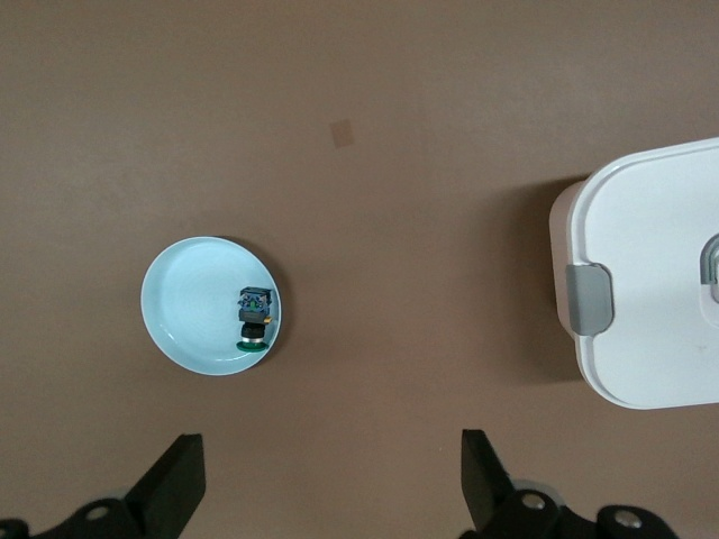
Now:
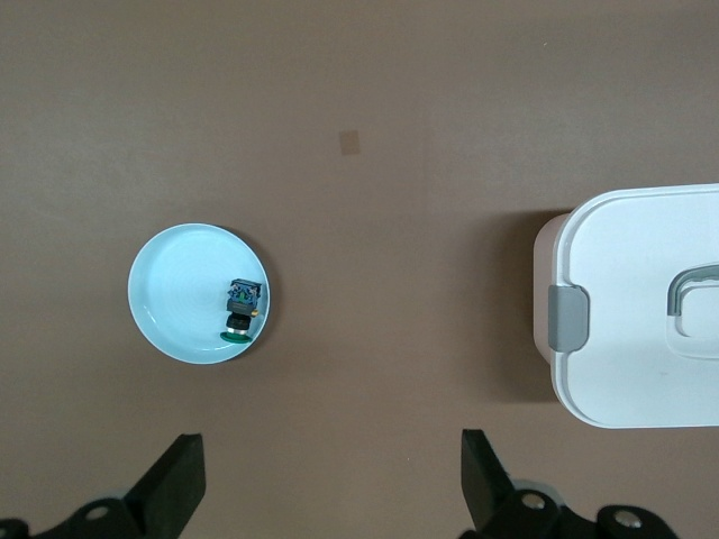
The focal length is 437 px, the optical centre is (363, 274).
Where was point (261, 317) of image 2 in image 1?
[274, 322]
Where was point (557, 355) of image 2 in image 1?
[581, 338]
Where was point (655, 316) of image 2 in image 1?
[687, 286]
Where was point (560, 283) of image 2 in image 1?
[577, 262]
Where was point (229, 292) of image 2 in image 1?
[240, 302]
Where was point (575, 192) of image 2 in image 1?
[590, 155]
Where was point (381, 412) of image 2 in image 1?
[407, 405]
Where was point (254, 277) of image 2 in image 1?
[263, 284]
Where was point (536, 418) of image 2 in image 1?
[569, 397]
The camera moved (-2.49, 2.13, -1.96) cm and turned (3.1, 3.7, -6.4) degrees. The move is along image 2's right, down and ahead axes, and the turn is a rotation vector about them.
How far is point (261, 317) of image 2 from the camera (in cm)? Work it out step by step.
Same point in image 1: (274, 322)
Lens distortion: small
With the camera's turn undone = (274, 322) rotated by (-3.1, -3.7, 6.4) degrees = (237, 335)
Disparity in x = 237 - 261 = -24 px
Pixels from centre = 237 - 363 = -126 px
Depth = (focal length × move right - pixels from centre × move ahead) / disparity = (437 × (-2.49) - (-126) × (-1.96)) / (-24) = (-1088.13 - 246.96) / (-24) = -1335.09 / (-24) = 55.6 cm
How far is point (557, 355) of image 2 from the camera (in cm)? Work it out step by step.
Same point in image 1: (581, 338)
Lens distortion: small
With the camera's turn undone = (581, 338) rotated by (-3.1, -3.7, 6.4) degrees = (539, 382)
Disparity in y = 382 - 355 = 27 px
Pixels from centre = 382 - 274 = 108 px
Depth = (focal length × move down - pixels from centre × move ahead) / disparity = (437 × 2.13 - 108 × (-1.96)) / 27 = (930.81 - (-211.68)) / 27 = 1142.49 / 27 = 42.3 cm
